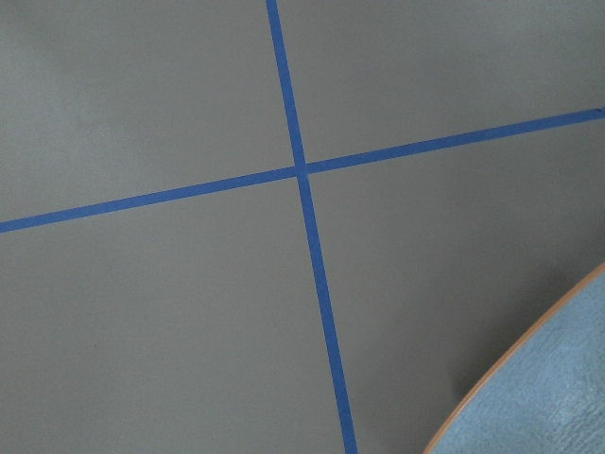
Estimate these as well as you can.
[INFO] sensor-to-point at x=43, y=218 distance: 0.412 m
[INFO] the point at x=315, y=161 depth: 0.400 m
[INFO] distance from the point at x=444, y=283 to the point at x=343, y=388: 0.123 m
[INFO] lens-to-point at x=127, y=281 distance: 0.397 m
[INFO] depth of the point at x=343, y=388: 0.368 m
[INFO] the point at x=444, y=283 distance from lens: 0.374 m
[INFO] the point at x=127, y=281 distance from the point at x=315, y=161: 0.202 m
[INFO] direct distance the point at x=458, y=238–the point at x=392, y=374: 0.128 m
